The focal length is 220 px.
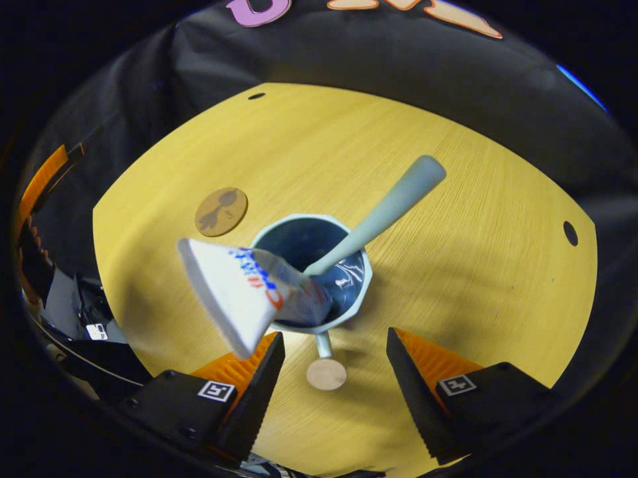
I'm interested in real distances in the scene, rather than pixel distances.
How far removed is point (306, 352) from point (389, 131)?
0.39 meters

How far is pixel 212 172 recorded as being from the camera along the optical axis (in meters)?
0.33

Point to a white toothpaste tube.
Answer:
(240, 292)

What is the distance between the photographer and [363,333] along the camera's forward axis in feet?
0.61

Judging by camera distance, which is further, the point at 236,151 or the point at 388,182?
the point at 236,151

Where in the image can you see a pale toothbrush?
[387,210]

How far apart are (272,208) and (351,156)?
147mm

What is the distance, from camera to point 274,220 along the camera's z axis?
261 millimetres

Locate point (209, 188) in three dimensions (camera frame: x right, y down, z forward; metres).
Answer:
(-0.181, -0.094, 0.311)

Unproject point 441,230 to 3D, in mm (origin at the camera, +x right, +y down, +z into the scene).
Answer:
(143, -12, 221)

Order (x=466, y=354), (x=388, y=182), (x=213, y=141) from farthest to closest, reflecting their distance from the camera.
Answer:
(x=213, y=141), (x=388, y=182), (x=466, y=354)

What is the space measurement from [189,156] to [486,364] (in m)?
0.64

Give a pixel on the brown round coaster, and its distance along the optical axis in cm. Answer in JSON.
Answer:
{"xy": [220, 211], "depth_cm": 28.1}

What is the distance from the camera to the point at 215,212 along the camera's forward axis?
0.28m

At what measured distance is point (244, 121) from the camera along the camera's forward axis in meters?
0.41

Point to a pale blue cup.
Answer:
(355,300)

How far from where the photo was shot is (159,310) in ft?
0.74

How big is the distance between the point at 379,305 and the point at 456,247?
0.12 m

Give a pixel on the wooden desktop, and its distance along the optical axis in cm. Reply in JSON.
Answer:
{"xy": [480, 266], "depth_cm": 19.3}

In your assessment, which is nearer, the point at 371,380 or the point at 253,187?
the point at 371,380

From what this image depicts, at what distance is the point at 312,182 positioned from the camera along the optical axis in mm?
281

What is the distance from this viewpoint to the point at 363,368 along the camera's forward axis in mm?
167
